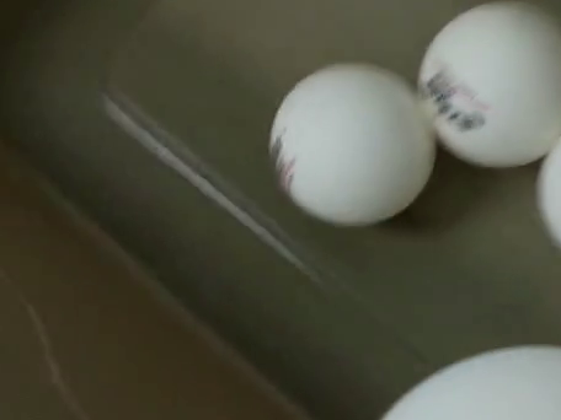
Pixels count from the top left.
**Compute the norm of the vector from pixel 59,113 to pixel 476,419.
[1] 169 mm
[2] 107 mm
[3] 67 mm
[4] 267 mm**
4

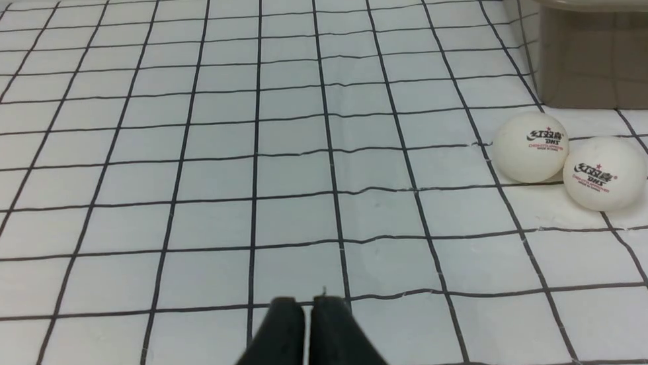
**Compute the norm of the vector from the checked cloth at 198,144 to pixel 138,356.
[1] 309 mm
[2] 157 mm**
2

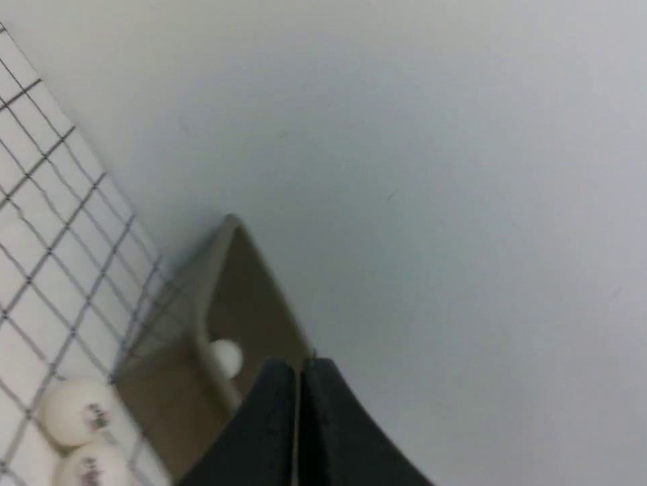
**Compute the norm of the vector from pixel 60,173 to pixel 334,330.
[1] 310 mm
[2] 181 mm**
1

